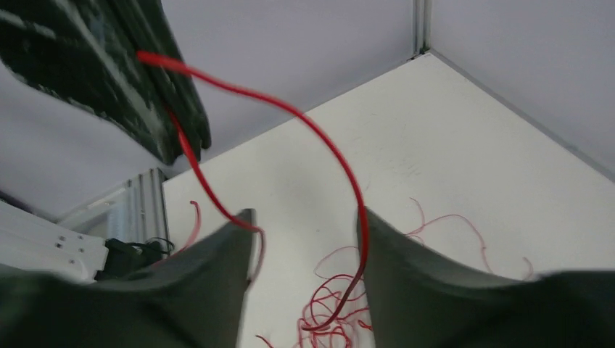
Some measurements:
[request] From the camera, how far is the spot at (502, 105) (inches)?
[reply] 23.5
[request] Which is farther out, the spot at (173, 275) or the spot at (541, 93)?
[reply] spot at (541, 93)
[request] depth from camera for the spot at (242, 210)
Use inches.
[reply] 24.1
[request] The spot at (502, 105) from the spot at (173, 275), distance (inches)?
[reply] 26.9
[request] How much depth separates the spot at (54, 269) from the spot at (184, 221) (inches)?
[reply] 8.8
